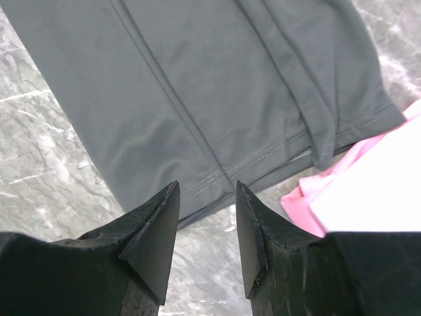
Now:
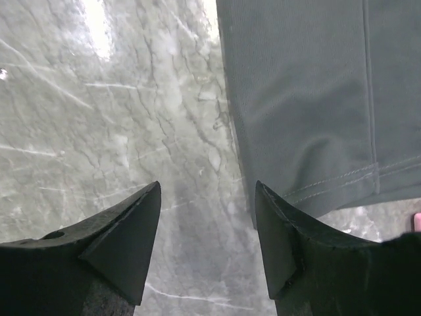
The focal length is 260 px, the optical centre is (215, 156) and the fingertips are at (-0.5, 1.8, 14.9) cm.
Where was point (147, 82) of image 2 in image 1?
[44, 169]
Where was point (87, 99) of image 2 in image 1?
[13, 192]
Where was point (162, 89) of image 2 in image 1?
[54, 170]
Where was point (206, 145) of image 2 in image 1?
[95, 197]
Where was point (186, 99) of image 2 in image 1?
[71, 171]
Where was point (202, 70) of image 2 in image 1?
[74, 149]
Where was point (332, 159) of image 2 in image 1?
[185, 177]
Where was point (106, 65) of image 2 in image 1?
[17, 167]
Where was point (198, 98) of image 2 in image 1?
[78, 167]
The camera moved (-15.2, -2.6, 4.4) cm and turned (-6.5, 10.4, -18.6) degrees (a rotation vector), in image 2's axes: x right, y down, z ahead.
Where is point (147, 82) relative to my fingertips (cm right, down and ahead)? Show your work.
In image 1: (44, 169)
Lens distortion: small
Without the rotation = (44, 169) rotated by (6.5, -10.4, 18.6) degrees = (-25, 66)
Shift in x = -25 - 147 = -172 px
Pixels from centre = -25 - 215 = -240 px
Depth = (focal length × move right - pixels from centre × move ahead) / shift = (260 × (-15.2) - (-240) × 4.4) / (-172) = (-3952 - (-1056)) / (-172) = -2896 / (-172) = 16.8 cm
Right of the camera = (x - centre x) × depth / focal length = (147 - 215) × 16.8 / 260 = -4.4 cm
Down from the camera = (y - centre y) × depth / focal length = (82 - 156) × 16.8 / 260 = -4.8 cm
From the fingertips = (right, down, depth) - fingertips = (-4.4, -4.8, 16.8) - (-0.5, 1.8, 14.9) = (-3.9, -6.6, 1.9) cm
If I closed now, would that point be between the fingertips? no
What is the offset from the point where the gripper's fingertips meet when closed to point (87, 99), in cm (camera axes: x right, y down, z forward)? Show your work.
In image 1: (13, 192)
Lens distortion: small
Without the rotation = (13, 192) rotated by (6.5, -10.4, 18.6) degrees = (-73, 79)
Shift in x = -73 - 87 = -160 px
Pixels from centre = -73 - 215 = -288 px
Depth = (focal length × move right - pixels from centre × move ahead) / shift = (260 × (-15.2) - (-288) × 4.4) / (-160) = (-3952 - (-1267.2)) / (-160) = -2684.8 / (-160) = 16.8 cm
Right of the camera ≈ -8.4 cm
Down from the camera ≈ -3.8 cm
From the fingertips = (right, down, depth) - fingertips = (-8.4, -3.8, 16.8) - (-0.5, 1.8, 14.9) = (-7.9, -5.6, 1.9) cm
If I closed now, would that point be between the fingertips? no
